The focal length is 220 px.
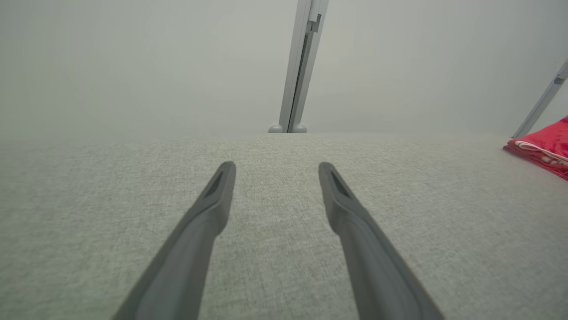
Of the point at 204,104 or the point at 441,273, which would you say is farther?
the point at 204,104

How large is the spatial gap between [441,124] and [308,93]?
1.713 ft

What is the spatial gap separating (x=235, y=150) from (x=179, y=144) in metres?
0.055

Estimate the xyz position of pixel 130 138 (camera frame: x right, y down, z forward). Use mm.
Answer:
(-343, -31, 481)

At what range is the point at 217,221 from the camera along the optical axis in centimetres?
8.0

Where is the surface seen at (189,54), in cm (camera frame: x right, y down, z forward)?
(-18.7, -19.5, 43.0)

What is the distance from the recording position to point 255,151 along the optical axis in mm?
217

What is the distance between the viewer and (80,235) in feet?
0.369

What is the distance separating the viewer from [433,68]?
615 mm

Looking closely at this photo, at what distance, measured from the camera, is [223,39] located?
0.432 m

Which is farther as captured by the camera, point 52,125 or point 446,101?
point 446,101

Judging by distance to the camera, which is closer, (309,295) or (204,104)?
(309,295)

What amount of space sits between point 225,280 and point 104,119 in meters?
0.507

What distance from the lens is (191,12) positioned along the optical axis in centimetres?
39.3

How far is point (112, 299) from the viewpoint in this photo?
0.089 metres

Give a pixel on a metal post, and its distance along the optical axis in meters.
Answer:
(298, 66), 0.512 meters

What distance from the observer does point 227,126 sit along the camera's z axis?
1.752 ft

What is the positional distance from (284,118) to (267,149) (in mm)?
360
